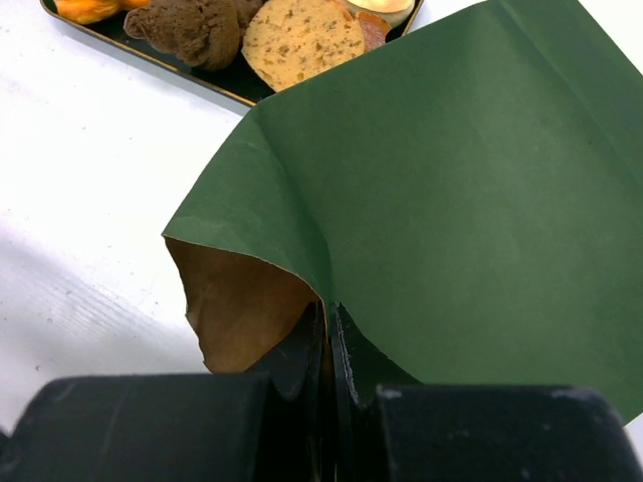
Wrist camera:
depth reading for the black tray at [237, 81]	33 centimeters
